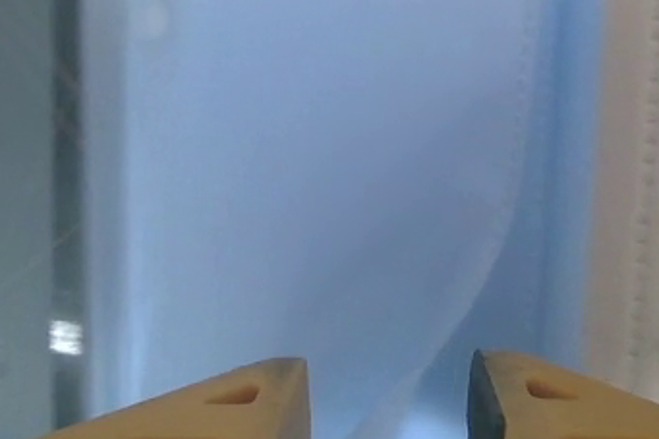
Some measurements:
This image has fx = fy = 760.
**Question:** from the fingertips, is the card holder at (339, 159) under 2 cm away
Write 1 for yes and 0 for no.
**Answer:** 0

